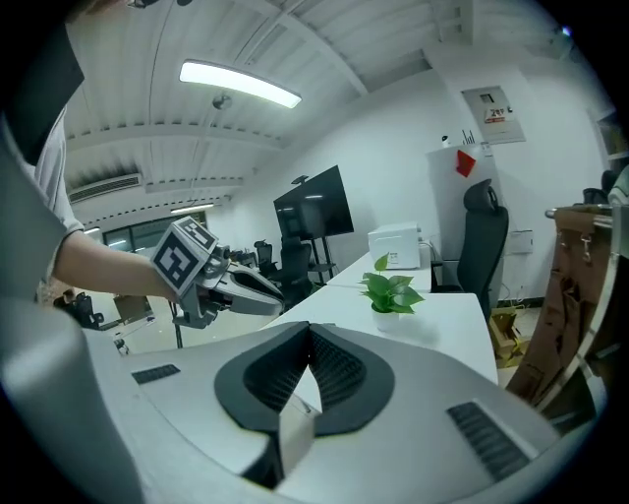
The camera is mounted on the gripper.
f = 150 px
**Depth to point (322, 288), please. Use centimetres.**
Point (322, 288) sits about 87.3 cm away.

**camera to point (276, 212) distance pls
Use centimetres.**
About 209.0 cm.

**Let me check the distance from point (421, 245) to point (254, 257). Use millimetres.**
They're about 3485 mm apart.

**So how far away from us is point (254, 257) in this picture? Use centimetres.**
It's 363.3 cm away.

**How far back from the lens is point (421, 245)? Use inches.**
Maybe 47.2 in.

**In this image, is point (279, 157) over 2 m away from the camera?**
yes

